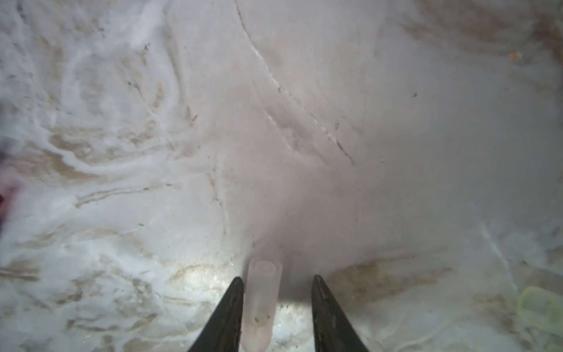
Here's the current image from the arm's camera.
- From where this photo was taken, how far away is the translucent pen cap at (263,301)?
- 95 millimetres
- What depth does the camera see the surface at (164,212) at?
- 99 millimetres
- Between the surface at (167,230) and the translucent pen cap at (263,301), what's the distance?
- 58 millimetres
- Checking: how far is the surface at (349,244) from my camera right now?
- 94 millimetres
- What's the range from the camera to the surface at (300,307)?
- 99 millimetres
